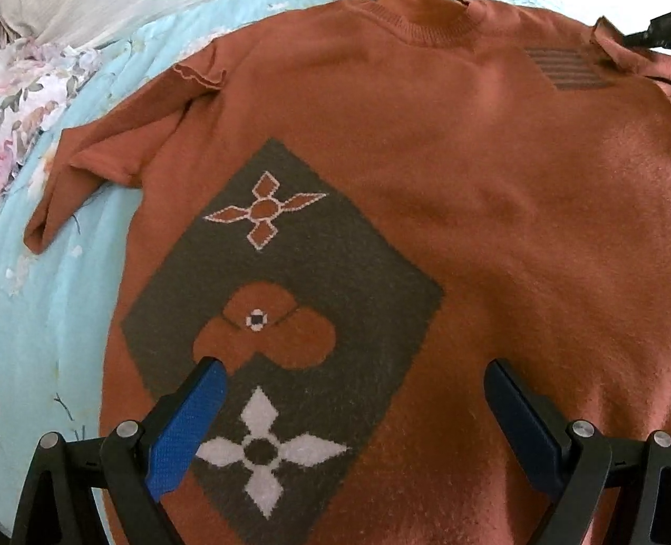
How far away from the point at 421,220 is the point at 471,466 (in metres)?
0.121

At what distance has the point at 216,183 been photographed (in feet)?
0.639

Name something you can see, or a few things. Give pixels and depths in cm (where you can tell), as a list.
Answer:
- light blue floral bedsheet [44, 313]
- rust-orange knit sweater [492, 210]: 16.3 cm
- grey diamond motif [283, 324]: 14.8 cm

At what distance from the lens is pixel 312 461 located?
116 mm

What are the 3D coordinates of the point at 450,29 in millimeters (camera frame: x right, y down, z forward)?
(112, -246, 245)

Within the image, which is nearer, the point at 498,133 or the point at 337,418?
the point at 337,418

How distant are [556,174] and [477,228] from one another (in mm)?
78

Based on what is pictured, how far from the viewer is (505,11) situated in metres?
0.238

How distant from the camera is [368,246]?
6.34 inches

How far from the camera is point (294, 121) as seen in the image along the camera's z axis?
0.688 feet

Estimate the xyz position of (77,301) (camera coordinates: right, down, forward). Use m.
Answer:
(-0.180, 0.021, 0.172)

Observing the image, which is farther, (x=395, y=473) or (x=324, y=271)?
(x=324, y=271)

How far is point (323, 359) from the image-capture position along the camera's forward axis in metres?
0.138

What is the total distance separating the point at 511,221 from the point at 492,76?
0.157 m

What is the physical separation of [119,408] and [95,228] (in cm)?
14.2

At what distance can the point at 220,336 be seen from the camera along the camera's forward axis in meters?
0.149

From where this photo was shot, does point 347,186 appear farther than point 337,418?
Yes

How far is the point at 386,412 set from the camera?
4.85 inches
